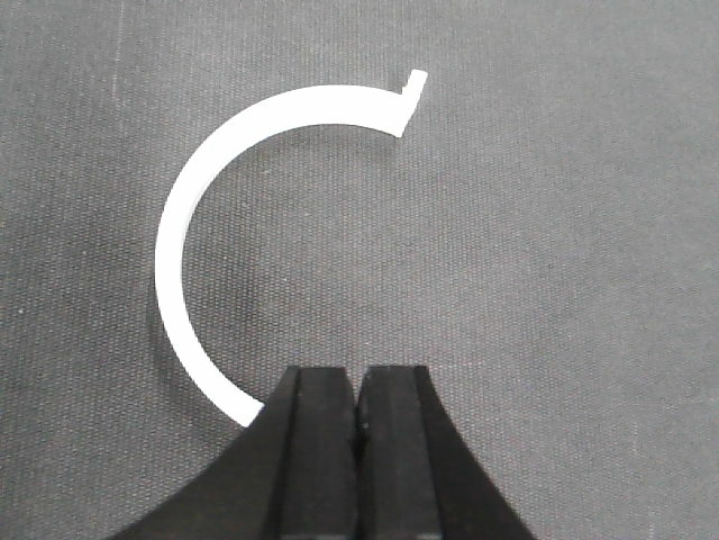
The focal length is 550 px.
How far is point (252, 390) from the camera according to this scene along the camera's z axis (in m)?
0.250

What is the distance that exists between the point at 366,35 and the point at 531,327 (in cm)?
17.2

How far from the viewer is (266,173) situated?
270mm

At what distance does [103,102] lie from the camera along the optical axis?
0.264 meters

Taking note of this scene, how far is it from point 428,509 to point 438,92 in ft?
0.828

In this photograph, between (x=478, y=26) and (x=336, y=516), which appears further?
(x=478, y=26)

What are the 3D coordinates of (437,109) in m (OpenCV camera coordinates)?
(0.048, -0.071, 0.290)

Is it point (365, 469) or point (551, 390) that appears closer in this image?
point (365, 469)

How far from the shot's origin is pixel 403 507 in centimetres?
7.0

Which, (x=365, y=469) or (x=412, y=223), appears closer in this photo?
(x=365, y=469)

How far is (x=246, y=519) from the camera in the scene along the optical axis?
6.4 centimetres

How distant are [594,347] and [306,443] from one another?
0.765 feet

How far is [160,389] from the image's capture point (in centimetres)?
24.6

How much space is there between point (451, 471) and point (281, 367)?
0.180m

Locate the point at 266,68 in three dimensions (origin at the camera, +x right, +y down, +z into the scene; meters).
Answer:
(-0.040, -0.089, 0.280)

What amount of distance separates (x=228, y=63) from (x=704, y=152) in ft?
0.867

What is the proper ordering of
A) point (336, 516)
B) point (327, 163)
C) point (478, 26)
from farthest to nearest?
point (478, 26) → point (327, 163) → point (336, 516)

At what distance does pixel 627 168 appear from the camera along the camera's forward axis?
30.2cm

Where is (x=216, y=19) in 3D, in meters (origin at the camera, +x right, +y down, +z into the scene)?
(-0.065, -0.113, 0.280)

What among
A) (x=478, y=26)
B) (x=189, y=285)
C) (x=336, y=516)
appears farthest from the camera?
(x=478, y=26)

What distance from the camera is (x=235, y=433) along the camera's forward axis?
0.706ft

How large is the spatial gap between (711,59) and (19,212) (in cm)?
38.0

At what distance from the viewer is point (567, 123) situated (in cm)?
30.2
